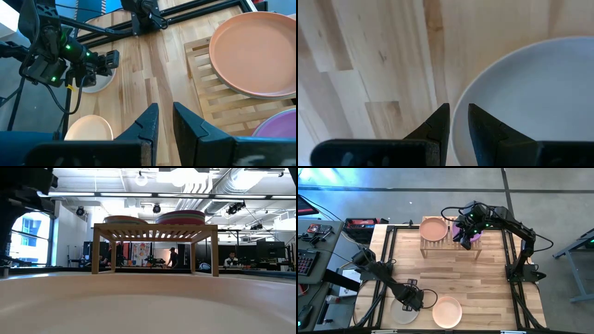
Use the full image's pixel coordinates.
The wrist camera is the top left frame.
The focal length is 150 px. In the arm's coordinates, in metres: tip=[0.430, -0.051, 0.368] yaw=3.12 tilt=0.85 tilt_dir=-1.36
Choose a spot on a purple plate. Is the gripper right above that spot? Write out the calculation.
Purple plate: at (277, 127)
Spot straight below the gripper: (188, 145)
Gap right in the image: about 0.142 m
Gap up in the image: about 0.009 m
Image right, in the arm's axes = (cos(yaw), sin(yaw)) = (cos(3.12), sin(3.12)) = (-1.000, 0.022)
Image up, in the arm's axes = (-sin(yaw), cos(yaw)) = (-0.022, -1.000)
Move = gap right * image right + gap up * image up = 0.142 * (-1.000, 0.022) + 0.009 * (-0.022, -1.000) = (-0.142, -0.006) m
Goal = tip + move = (0.430, -0.051) + (-0.142, -0.006) = (0.288, -0.057) m
Distance to move = sqrt((-0.142)^2 + (-0.006)^2) = 0.142 m
Lined up (within 0.02 m)? 0.142 >= 0.02, so no
